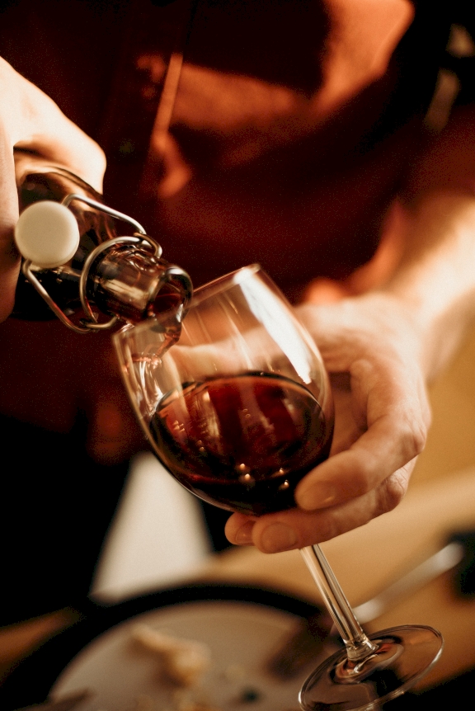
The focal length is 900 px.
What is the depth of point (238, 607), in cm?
44.4
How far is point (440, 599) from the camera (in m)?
0.424
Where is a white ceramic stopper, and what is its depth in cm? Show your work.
Location: (47, 234)
Edges: (38, 202), (56, 266)
Size in pixels = √((56 - 38)² + (266 - 202)²) = 66 px
Physical size ≈ 2.5 cm
Distance = focal length · physical size / size in pixels = 900 · 2.5 / 66 = 34.1 cm
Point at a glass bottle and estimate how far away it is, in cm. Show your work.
Location: (91, 259)
Edges: (15, 157), (178, 320)
Size in pixels = √((178 - 15)² + (320 - 157)²) = 231 px
Physical size ≈ 9.7 cm
Distance = focal length · physical size / size in pixels = 900 · 9.7 / 231 = 37.8 cm
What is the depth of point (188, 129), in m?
0.485
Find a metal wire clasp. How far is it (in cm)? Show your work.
Location: (87, 264)
Edges: (61, 320), (122, 213)
Size in pixels = √((122 - 61)² + (320 - 213)²) = 123 px
Physical size ≈ 5.2 cm
Distance = focal length · physical size / size in pixels = 900 · 5.2 / 123 = 38.0 cm
